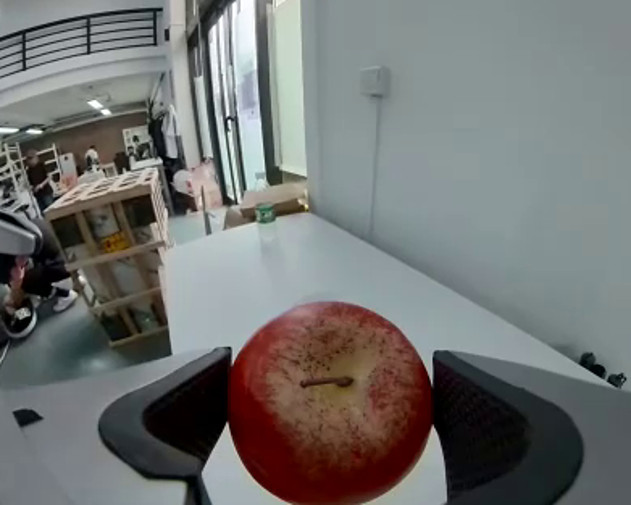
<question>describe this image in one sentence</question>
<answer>A black two-jaw gripper holds a red apple over a white table beside a white wall, with a wooden crate and a busy workspace in the background.</answer>
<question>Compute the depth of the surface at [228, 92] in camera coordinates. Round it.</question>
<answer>It's 199 centimetres away.</answer>
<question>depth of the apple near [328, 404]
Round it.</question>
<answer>8 centimetres or so.</answer>
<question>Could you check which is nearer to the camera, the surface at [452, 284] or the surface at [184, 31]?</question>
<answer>Looks like the surface at [452, 284].</answer>
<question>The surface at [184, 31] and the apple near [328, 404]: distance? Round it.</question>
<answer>They're about 423 centimetres apart.</answer>
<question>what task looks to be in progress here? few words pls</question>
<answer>gripping an apple</answer>
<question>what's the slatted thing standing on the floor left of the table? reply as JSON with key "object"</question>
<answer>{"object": "wooden crate"}</answer>
